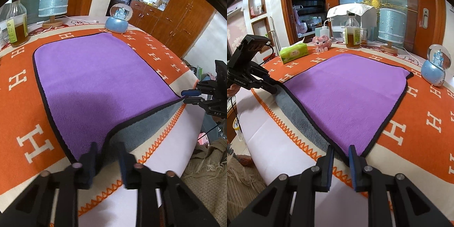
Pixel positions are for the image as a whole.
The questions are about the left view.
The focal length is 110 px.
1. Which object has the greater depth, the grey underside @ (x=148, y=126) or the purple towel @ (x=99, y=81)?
The purple towel.
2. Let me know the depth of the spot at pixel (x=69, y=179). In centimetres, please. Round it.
Around 6 cm.
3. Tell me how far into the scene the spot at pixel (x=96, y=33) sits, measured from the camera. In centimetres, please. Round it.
Around 33 cm.
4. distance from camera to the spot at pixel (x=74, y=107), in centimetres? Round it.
Around 16 cm.
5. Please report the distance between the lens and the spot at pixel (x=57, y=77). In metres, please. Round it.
Around 0.17 m.
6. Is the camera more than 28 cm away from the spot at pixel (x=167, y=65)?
Yep.
